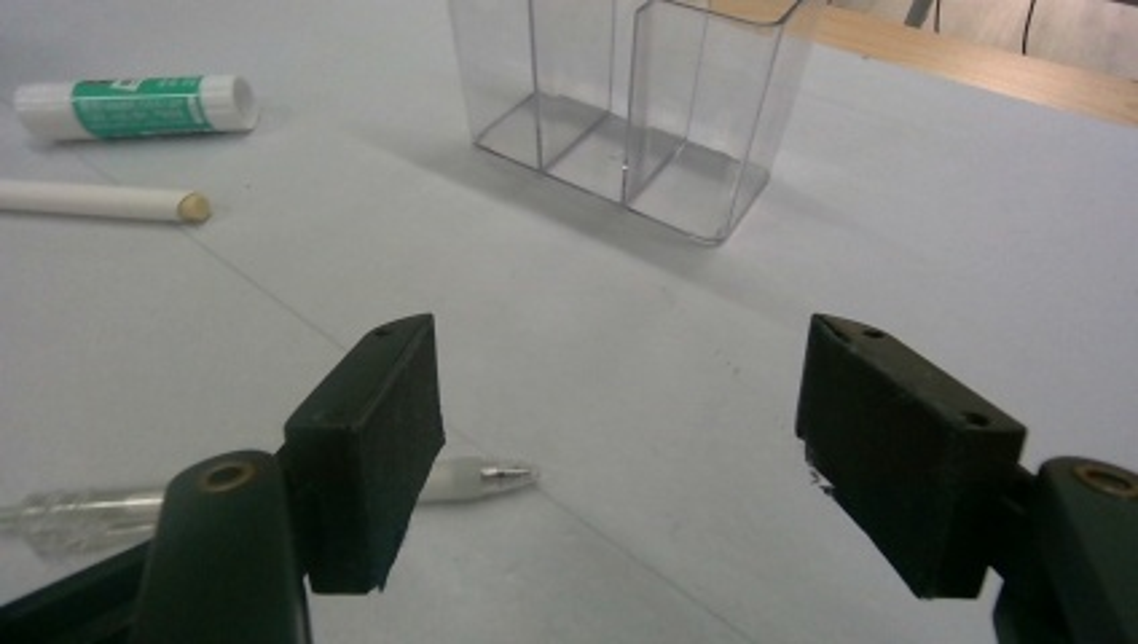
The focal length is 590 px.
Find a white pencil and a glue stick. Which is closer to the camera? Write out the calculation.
White pencil: pixel (116, 202), depth ≈ 23.6 cm
Glue stick: pixel (127, 108), depth ≈ 26.2 cm
Comparison: 23.6 < 26.2
Closer: white pencil
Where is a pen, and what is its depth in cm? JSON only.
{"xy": [73, 521], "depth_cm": 16.4}
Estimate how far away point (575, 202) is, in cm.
24.6
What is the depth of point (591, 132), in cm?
22.3
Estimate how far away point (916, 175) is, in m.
0.256
